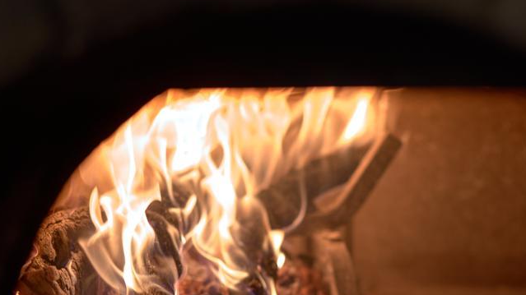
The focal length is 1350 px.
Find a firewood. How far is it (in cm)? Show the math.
Pixel: (307, 184)
Edge pixels: (267, 211), (367, 146)
Apparent size = √((367 − 267)² + (211 − 146)²) = 119 px
Actual size ≈ 13.0 cm
Distance from the camera = focal length × actual size ÷ apparent size = 1350 × 13.0 ÷ 119 = 147.5 cm
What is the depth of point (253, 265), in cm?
140.4
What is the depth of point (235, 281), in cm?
137.8
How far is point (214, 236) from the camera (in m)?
1.389
